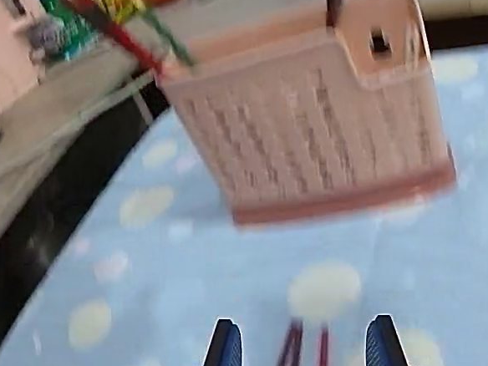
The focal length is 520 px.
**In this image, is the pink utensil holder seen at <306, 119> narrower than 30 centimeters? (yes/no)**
Yes

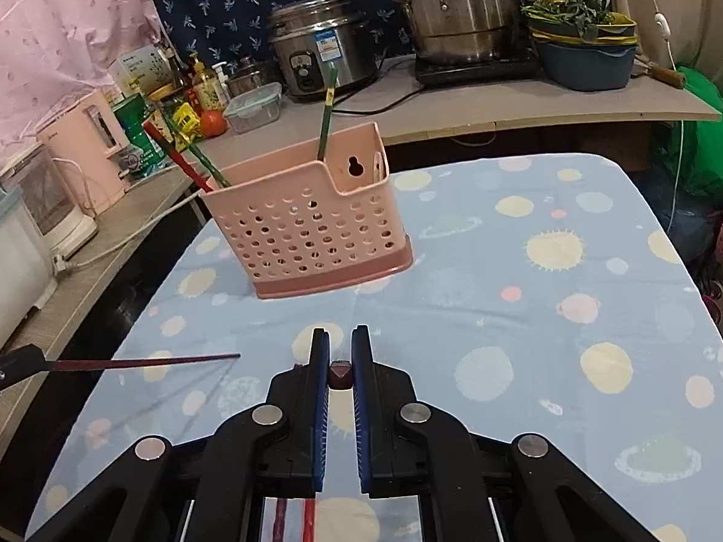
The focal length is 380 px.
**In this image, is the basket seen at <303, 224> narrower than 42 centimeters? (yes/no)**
Yes

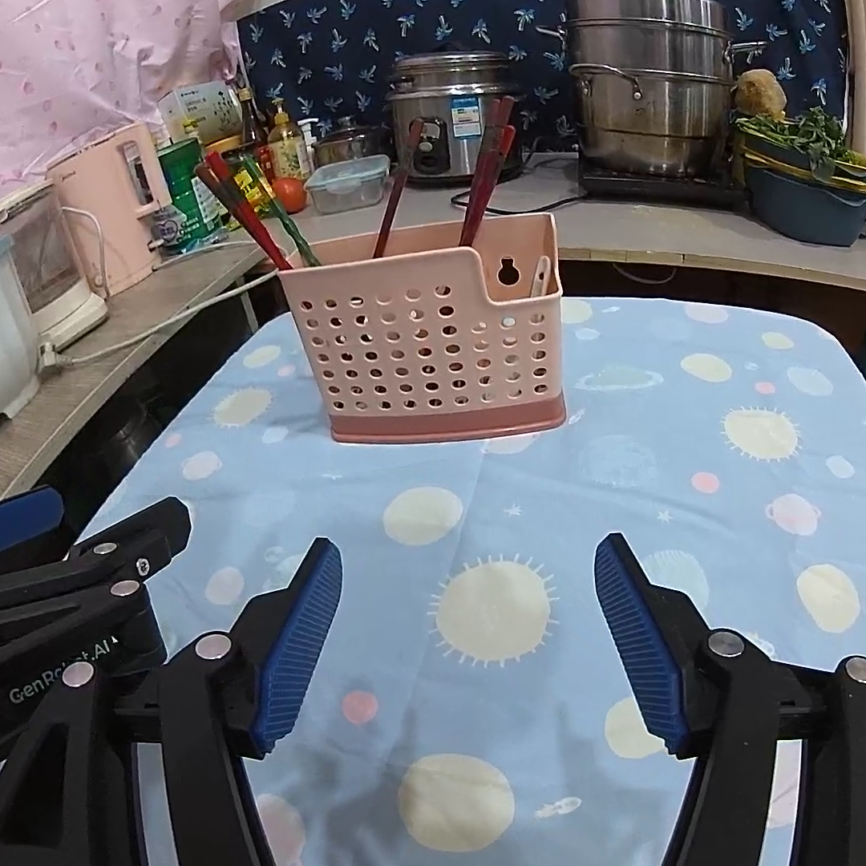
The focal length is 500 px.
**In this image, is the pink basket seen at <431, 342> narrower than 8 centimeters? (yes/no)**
No

